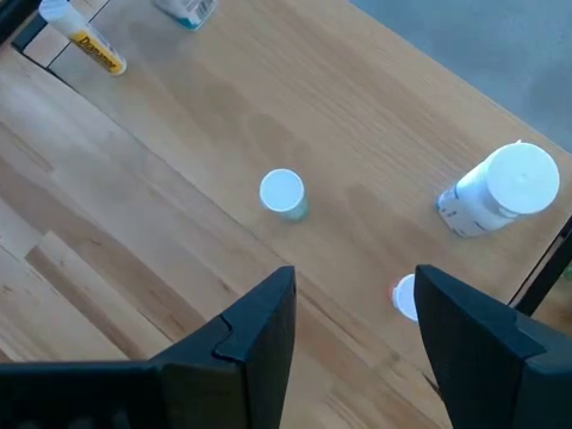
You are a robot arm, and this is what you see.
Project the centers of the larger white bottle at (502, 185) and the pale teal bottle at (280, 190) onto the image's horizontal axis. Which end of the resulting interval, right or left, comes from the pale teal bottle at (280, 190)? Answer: left
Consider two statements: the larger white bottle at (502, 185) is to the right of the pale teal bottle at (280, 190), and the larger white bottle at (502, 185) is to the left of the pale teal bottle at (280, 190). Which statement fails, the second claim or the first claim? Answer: the second claim
